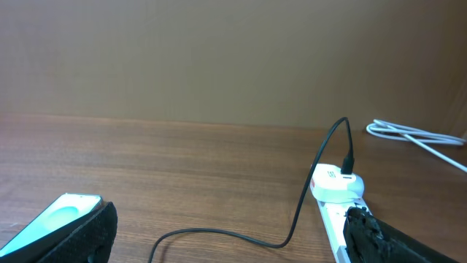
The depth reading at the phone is 0.345 m.
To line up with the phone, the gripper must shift left.
